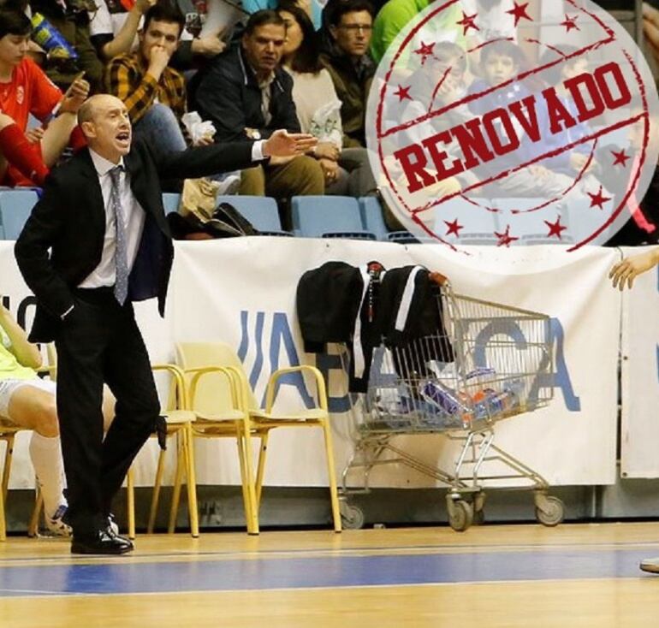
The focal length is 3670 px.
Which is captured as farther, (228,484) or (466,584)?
(228,484)

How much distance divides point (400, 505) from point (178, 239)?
1.87 m

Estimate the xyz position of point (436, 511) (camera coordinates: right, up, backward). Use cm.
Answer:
(57, -106, -1972)

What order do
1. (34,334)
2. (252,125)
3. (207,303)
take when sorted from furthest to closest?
(252,125), (207,303), (34,334)

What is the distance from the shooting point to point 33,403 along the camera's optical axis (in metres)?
16.2

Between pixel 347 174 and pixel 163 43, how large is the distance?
2230 mm

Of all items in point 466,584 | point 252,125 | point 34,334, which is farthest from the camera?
point 252,125

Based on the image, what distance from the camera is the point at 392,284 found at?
18.5 meters

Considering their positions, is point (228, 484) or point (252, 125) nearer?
point (228, 484)

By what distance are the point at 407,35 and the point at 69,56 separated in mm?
4235

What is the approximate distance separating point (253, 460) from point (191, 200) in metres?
1.48

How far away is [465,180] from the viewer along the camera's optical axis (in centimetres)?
2256

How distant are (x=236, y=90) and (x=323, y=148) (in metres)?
0.76

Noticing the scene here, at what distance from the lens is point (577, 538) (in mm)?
16719

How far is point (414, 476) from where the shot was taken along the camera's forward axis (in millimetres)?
19406

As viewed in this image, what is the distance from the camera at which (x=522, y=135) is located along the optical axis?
2362 centimetres

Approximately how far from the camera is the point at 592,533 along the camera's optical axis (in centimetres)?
1762

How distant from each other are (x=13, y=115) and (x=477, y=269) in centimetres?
262

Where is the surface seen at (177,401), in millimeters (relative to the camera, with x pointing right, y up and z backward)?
(-753, -435, -18187)

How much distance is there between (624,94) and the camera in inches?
992

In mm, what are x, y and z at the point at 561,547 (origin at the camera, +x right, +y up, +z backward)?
(968, -975, -15352)

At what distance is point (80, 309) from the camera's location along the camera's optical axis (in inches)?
581
